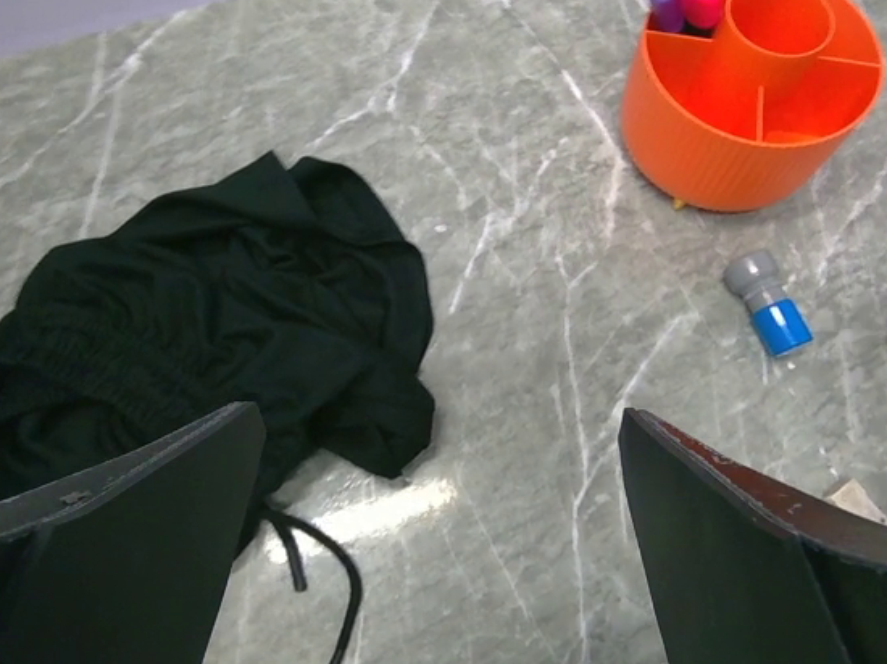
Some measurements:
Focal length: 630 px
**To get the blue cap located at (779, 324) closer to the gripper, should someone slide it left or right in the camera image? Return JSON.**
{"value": "left"}

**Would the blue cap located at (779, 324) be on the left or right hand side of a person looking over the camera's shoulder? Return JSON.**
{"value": "right"}

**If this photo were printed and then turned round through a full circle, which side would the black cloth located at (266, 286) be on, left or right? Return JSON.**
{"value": "left"}

